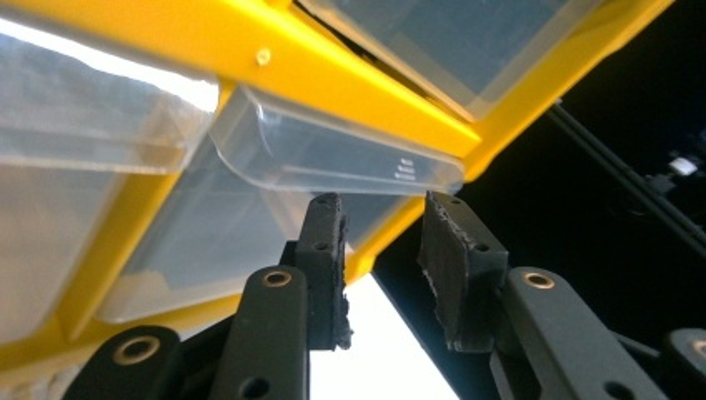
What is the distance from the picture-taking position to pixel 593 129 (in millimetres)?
1118

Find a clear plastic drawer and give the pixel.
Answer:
[333, 154]

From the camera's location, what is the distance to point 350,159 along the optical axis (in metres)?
0.082

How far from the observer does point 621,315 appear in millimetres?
1062

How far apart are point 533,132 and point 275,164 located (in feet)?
4.166

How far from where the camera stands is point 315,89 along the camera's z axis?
72 mm

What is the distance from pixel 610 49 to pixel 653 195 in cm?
114.9

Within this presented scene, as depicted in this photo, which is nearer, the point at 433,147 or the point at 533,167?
the point at 433,147

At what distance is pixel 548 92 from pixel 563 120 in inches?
46.17

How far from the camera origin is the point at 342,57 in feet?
0.230

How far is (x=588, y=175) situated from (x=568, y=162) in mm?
68

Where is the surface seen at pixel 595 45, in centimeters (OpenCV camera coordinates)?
(9.2, -5.9, 13.6)

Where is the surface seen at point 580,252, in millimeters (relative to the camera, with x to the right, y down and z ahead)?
(703, 161, 1113)

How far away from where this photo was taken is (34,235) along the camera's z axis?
2.60 inches

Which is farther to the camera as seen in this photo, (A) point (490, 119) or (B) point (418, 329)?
(B) point (418, 329)

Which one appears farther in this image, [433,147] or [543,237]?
[543,237]

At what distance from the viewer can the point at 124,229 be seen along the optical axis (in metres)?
0.075

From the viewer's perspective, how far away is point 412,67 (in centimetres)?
9.7
